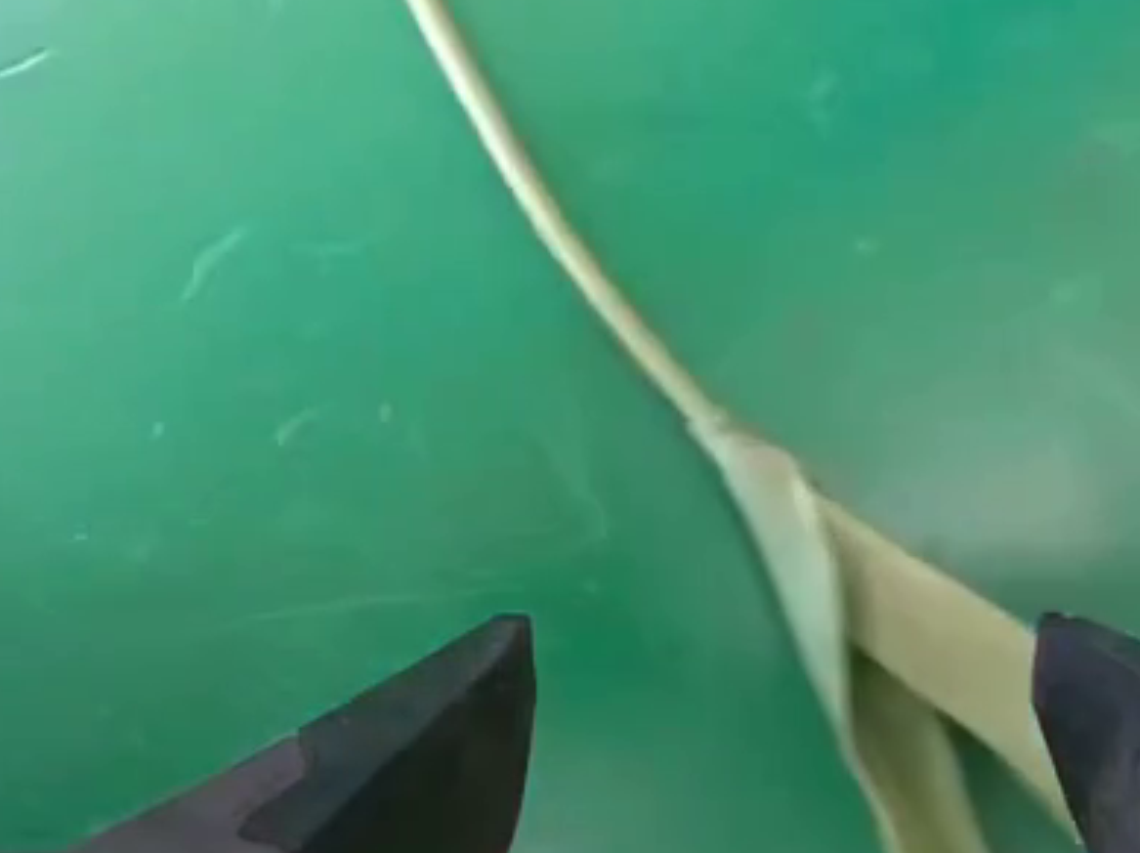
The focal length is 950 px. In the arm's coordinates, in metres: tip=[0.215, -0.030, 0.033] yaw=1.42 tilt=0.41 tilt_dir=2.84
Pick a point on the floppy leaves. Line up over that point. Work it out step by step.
Floppy leaves: pixel (909, 719)
Going straight down, the gripper lands at: (759, 625)
Gap right in the picture ~ 0.023 m
Gap up in the picture ~ -0.015 m
Picture right, in the arm's axes = (cos(yaw), sin(yaw)) = (cos(1.42), sin(1.42)) = (0.150, 0.989)
Picture up, in the arm's axes = (-sin(yaw), cos(yaw)) = (-0.989, 0.150)
Move = gap right * picture right + gap up * picture up = 0.023 * (0.150, 0.989) + (-0.015) * (-0.989, 0.150) = (0.018, 0.020) m
Target = tip + move = (0.215, -0.030) + (0.018, 0.020) = (0.233, -0.010) m
Length of the move = sqrt(0.018**2 + 0.020**2) = 0.027 m
Lined up before moving (within 0.02 m)? 0.027 >= 0.02, so no
